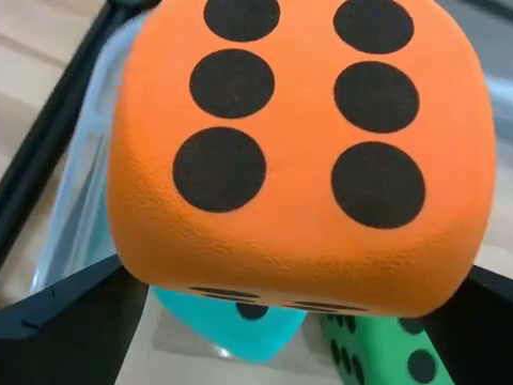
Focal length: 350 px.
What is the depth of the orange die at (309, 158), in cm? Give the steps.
Physical size ≈ 7.3 cm
Endpoints: (110, 158), (493, 158)
Apparent size = 493 − 110 = 383 px
Distance = focal length × physical size / apparent size = 350 × 7.3 / 383 = 6.7 cm
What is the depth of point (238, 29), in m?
0.070
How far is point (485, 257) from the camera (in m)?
0.286
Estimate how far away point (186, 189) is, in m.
0.063
